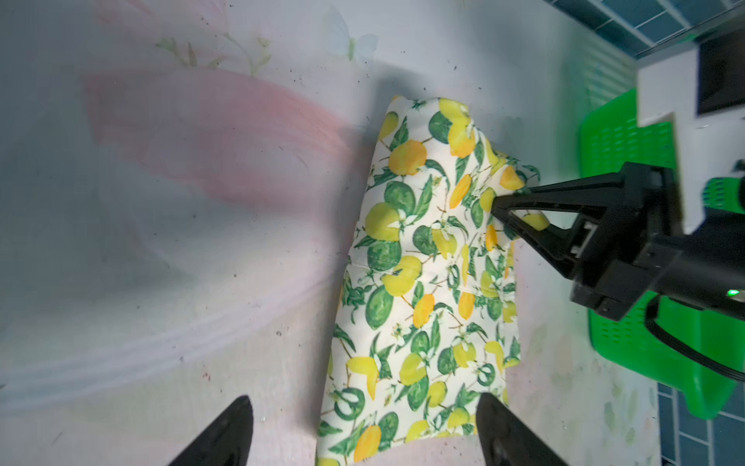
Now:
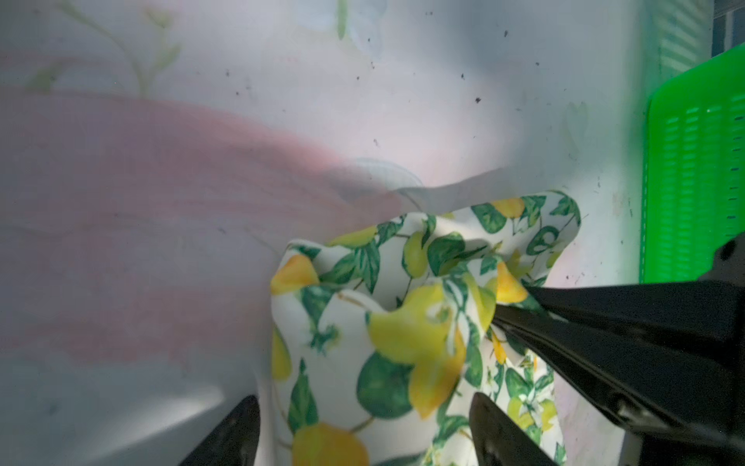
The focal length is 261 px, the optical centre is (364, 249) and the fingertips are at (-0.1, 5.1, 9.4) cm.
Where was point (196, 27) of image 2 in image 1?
[278, 47]
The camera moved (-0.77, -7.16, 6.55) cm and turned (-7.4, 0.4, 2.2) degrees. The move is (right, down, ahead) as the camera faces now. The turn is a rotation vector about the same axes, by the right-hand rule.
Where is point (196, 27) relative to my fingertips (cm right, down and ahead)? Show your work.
In image 1: (278, 47)
Lens distortion: small
Without the rotation = (278, 47) rotated by (7.4, -0.4, -2.2) degrees = (256, -10)
Parallax in x = 256 − 196 = 60 px
Pixels from centre = 256 − 364 = -108 px
Depth = (focal length × move right − pixels from centre × move ahead) / parallax = (261 × (-0.77) − (-108) × 6.55) / 60 = (-200.97 − (-707.4)) / 60 = 506.43 / 60 = 8.4 cm
Right of the camera ≈ -5.4 cm
Down from the camera ≈ -6.7 cm
From the fingertips = (right, down, depth) − fingertips = (-5.4, -6.7, 8.4) − (-0.1, 5.1, 9.4) = (-5.3, -11.8, -1.0) cm
Is that point where the fingertips would close? no
